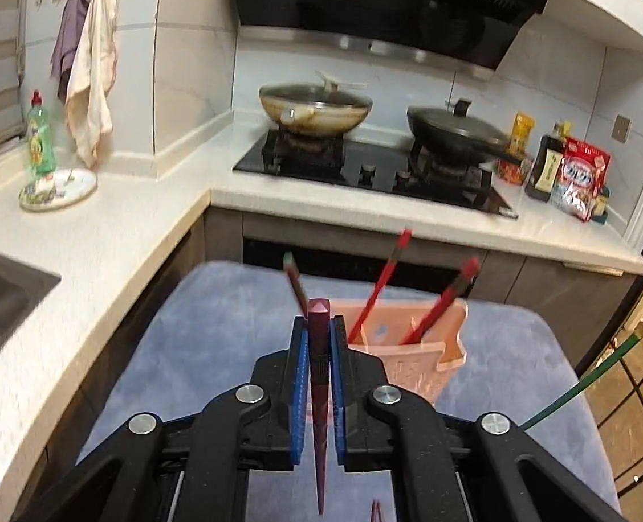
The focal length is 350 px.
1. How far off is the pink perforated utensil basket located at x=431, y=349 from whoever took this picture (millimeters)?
Roughly 327 millimeters.
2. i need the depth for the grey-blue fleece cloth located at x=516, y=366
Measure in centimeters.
Close to 49.9 centimeters.
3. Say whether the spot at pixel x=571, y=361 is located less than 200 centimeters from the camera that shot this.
yes
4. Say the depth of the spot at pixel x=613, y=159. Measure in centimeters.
94.2 centimeters or so.
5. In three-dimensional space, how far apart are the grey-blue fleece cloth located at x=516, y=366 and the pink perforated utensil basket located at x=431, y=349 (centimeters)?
Around 28.9 centimeters, point to point.
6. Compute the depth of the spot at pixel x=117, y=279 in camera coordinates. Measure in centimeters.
Depth: 45.7 centimeters.
